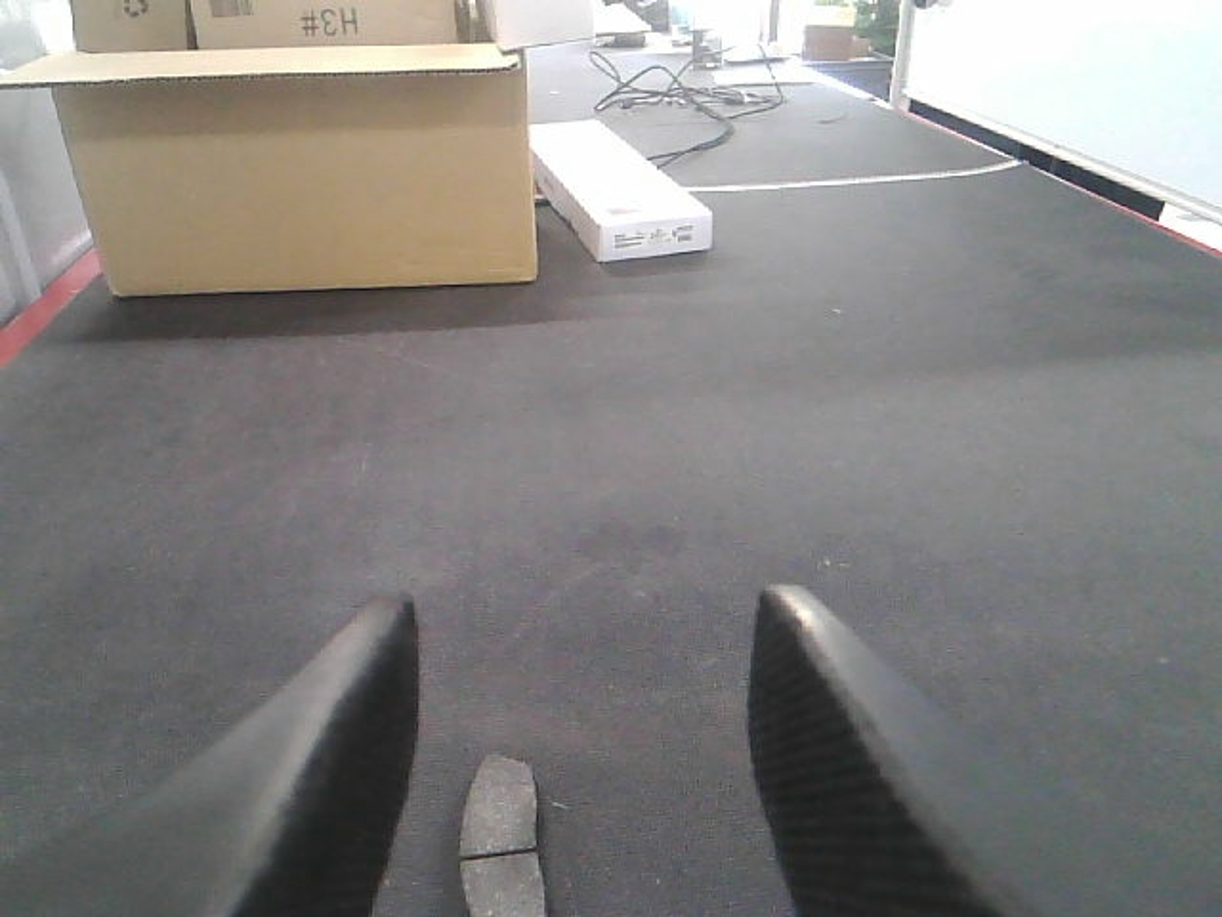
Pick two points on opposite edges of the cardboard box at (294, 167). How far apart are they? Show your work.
Real span ≈ 44.4 cm
Endpoints: (76, 175), (530, 160)
Apparent span = √((530 − 76)² + (175 − 160)²) = 454 px
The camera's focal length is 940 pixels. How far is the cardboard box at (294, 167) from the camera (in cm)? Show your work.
Depth = focal length × real span / apparent span = 940 × 44.4 / 454 = 91.9 cm
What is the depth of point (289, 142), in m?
0.929
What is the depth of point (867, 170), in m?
1.407
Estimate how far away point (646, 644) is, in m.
0.516
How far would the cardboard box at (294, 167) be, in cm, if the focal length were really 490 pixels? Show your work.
Depth = focal length × real span / apparent span = 490 × 44.4 / 454 = 47.9 cm
